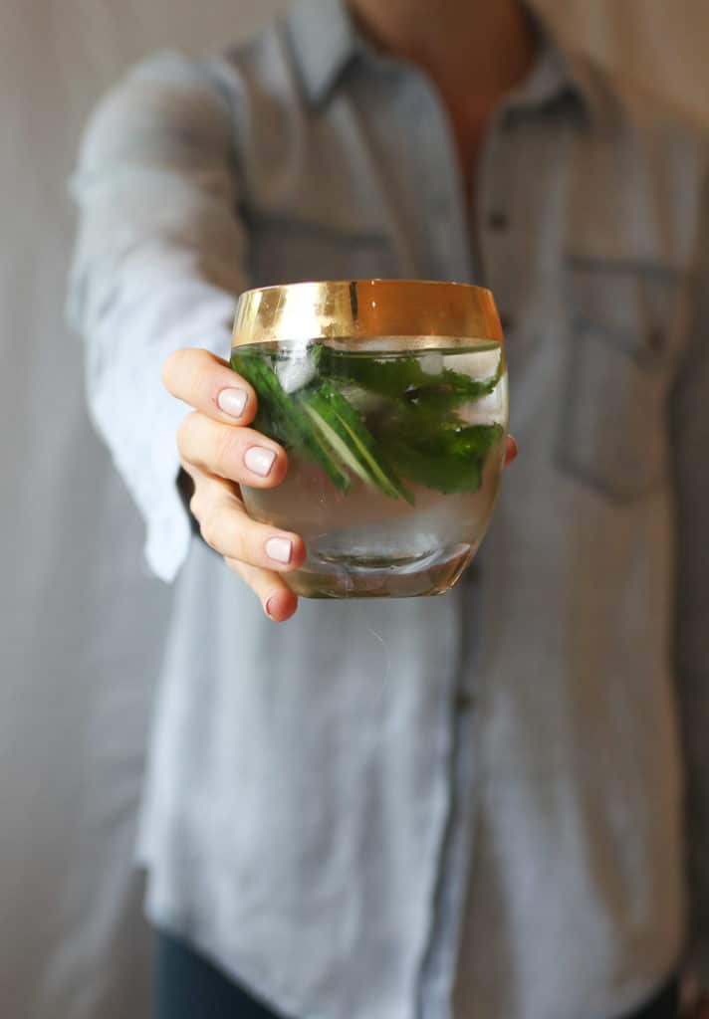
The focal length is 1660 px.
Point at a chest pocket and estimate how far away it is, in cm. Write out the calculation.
Pixel: (620, 374)
Endpoints: (612, 499), (628, 262)
Size in the image = √((628 − 612)² + (499 − 262)²) = 238 px
True size ≈ 13.5 cm
Distance = focal length × true size / size in the image = 1660 × 13.5 / 238 = 94.2 cm
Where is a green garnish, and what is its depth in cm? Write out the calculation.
Pixel: (376, 420)
Endpoints: (234, 369), (493, 447)
Size in the image = √((493 − 234)² + (447 − 369)²) = 270 px
True size ≈ 7.9 cm
Distance = focal length × true size / size in the image = 1660 × 7.9 / 270 = 48.6 cm
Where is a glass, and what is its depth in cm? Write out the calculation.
Pixel: (378, 427)
Endpoints: (357, 281), (400, 595)
Size in the image = √((400 − 357)² + (595 − 281)²) = 317 px
True size ≈ 9.4 cm
Distance = focal length × true size / size in the image = 1660 × 9.4 / 317 = 49.2 cm
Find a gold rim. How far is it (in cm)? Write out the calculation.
Pixel: (367, 311)
Endpoints: (237, 313), (496, 309)
Size in the image = √((496 − 237)² + (313 − 309)²) = 259 px
True size ≈ 7.6 cm
Distance = focal length × true size / size in the image = 1660 × 7.6 / 259 = 48.7 cm
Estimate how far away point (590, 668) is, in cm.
91.3
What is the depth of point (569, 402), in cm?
91.7
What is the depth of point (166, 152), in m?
0.810
